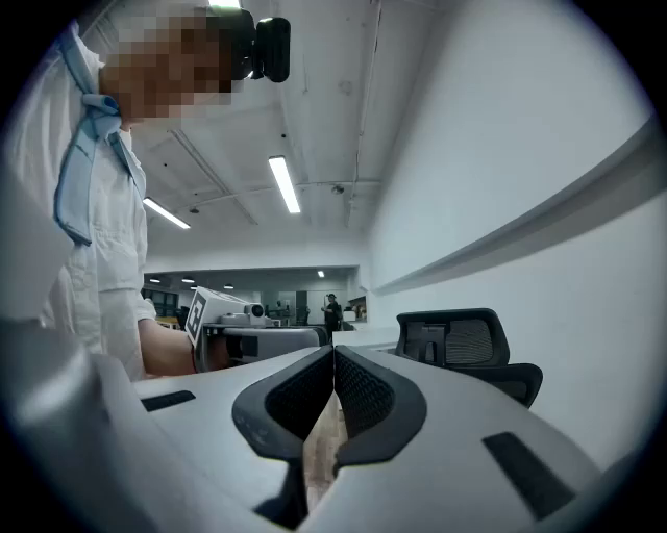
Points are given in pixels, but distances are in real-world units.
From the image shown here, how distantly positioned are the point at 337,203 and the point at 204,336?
3304 mm

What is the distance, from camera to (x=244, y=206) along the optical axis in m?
3.138

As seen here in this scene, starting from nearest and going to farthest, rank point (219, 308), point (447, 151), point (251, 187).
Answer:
point (219, 308), point (447, 151), point (251, 187)

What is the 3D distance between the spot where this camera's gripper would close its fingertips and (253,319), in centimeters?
10.7

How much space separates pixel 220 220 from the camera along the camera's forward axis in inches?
145.25

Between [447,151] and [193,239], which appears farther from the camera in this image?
[193,239]

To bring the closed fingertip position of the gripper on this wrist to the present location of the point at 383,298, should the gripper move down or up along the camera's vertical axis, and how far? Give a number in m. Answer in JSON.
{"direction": "down", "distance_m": 0.565}

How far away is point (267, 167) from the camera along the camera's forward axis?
7.269 feet

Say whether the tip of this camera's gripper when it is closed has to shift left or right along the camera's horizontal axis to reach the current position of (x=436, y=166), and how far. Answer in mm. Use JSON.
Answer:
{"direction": "right", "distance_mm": 822}

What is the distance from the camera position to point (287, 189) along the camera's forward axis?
2070 mm

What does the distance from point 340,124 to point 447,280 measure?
214.7 centimetres

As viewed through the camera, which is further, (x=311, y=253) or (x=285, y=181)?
(x=311, y=253)

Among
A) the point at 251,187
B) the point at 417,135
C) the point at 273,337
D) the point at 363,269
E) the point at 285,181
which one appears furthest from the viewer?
the point at 363,269

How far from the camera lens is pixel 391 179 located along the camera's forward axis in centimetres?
190.6

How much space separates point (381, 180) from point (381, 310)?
2.427 metres

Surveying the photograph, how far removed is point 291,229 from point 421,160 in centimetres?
329.7

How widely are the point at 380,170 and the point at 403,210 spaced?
921 mm

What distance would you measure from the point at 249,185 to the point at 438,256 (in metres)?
3.181

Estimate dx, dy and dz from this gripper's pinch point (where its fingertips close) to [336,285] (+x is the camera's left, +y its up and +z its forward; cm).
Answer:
(-9.1, -57.6, 518.9)

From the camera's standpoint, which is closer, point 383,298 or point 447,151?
point 447,151

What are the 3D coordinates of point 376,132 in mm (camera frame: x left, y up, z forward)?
(-527, 1648, 1540)

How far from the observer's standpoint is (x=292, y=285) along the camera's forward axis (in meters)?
5.119

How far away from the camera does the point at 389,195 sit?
2.045 meters

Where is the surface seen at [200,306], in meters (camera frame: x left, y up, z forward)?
(0.144, -0.043, 0.138)

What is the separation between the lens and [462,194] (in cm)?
79.3

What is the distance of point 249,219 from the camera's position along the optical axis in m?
3.533

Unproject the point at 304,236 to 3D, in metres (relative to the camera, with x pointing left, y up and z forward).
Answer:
(0.715, 0.758, 3.828)
